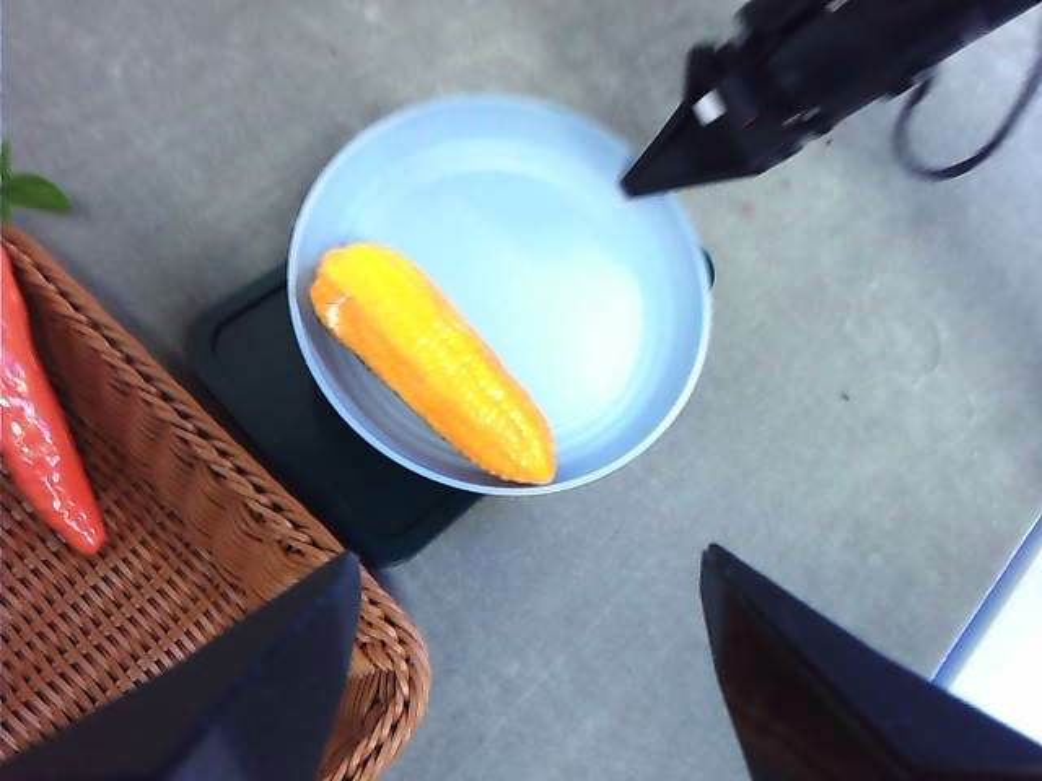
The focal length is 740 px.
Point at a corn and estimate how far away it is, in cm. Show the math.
Location: (430, 362)
Endpoints: (325, 254), (555, 469)
Span in the image = √((555 - 325)² + (469 - 254)²) = 315 px
Real span ≈ 14.6 cm
Distance from the camera = focal length · real span / span in the image = 740 · 14.6 / 315 = 34.3 cm
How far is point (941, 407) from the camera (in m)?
0.453
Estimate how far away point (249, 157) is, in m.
0.429
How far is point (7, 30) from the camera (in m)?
0.430
